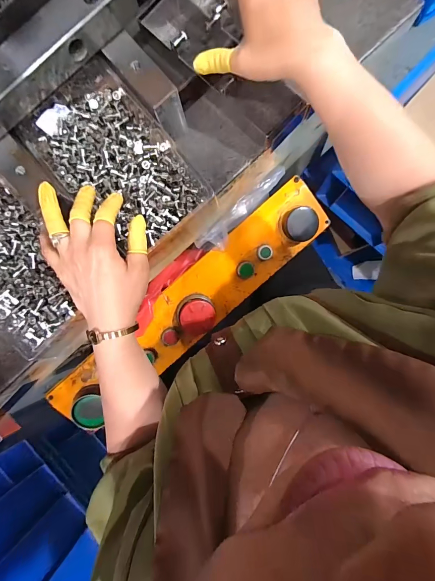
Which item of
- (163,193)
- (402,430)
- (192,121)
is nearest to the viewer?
(402,430)

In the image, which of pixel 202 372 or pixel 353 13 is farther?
pixel 353 13

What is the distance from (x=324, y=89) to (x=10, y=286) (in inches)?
15.94

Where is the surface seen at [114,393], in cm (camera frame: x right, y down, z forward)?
(-12.1, 12.1, 35.7)

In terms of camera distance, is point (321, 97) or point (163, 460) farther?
point (321, 97)

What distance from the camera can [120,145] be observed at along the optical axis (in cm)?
36.8

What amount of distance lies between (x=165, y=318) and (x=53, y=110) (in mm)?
342

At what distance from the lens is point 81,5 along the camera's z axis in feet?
0.995

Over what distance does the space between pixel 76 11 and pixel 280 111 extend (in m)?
0.240

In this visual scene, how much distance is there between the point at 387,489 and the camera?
0.065 m

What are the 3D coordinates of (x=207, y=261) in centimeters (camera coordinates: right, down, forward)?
(-1.8, -5.2, 55.3)

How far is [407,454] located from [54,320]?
356 millimetres

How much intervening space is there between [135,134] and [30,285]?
0.722 ft

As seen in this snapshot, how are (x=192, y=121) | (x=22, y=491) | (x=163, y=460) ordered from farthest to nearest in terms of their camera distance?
1. (x=22, y=491)
2. (x=192, y=121)
3. (x=163, y=460)

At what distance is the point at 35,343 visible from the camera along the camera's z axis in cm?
36.8

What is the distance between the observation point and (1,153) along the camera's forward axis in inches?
12.95

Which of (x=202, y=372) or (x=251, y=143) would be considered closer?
(x=202, y=372)

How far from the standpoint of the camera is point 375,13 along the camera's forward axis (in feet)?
1.294

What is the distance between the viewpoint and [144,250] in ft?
1.080

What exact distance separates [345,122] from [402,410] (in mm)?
271

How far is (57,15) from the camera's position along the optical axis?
1.006ft

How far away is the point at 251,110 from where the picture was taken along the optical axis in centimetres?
39.6

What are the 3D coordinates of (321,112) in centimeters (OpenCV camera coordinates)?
(10.6, -18.0, 30.9)
